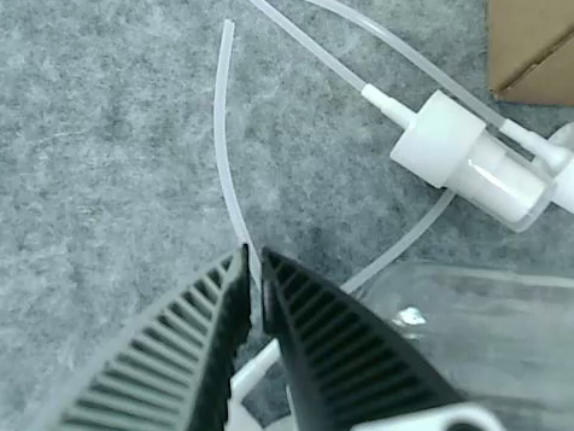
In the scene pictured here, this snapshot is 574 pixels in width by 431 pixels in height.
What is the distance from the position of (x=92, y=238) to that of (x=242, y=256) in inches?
2.28

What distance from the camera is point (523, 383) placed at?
0.153 meters

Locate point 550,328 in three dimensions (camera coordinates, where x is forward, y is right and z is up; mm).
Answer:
(155, 76, -33)

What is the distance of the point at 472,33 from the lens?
0.186 m

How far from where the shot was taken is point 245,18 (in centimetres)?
18.4

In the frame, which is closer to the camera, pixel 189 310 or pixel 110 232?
pixel 189 310

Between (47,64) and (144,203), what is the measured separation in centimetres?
5.6

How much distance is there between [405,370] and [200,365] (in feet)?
0.116

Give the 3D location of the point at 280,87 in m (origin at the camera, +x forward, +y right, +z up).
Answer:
(0.180, -0.002, 0.042)

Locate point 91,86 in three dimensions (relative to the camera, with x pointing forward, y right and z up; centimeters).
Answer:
(17.8, -6.3, 4.2)

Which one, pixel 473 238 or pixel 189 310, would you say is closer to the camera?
pixel 189 310

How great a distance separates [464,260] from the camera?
6.73 inches

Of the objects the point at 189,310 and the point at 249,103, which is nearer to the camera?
the point at 189,310

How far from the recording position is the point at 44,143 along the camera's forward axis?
0.574 feet

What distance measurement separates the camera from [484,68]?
186mm

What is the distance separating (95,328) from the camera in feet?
0.540

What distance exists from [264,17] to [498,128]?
88 millimetres

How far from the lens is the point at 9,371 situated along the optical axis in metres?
0.162

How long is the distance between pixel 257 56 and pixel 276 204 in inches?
2.01

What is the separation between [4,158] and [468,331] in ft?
0.494

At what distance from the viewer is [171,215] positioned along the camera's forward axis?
171mm
